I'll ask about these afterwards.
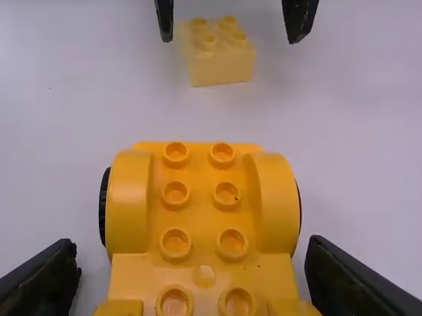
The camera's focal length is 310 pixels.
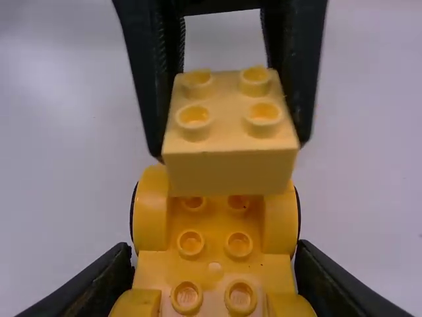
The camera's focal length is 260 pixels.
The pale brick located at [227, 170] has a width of 3.3 cm.
